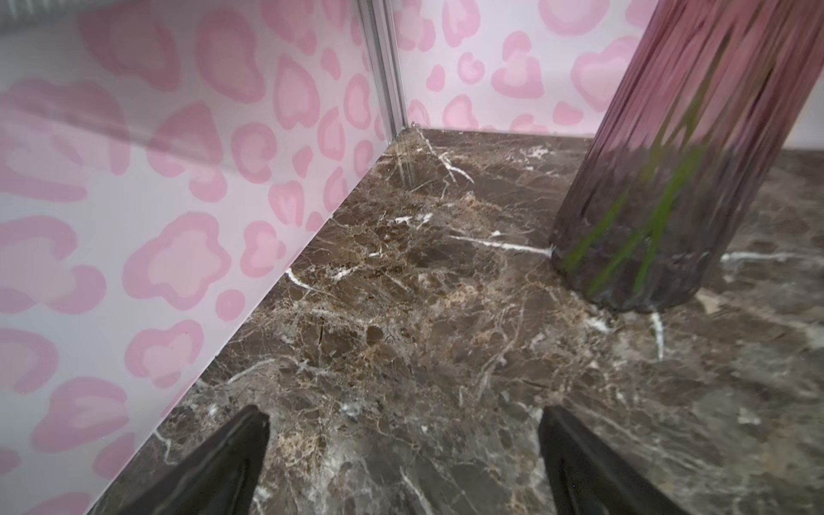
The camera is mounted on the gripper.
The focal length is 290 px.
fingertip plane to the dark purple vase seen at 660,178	0.091 metres
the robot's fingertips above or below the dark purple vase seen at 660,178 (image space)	below
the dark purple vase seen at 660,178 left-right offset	right: 0.137 metres
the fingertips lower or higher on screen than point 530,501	higher
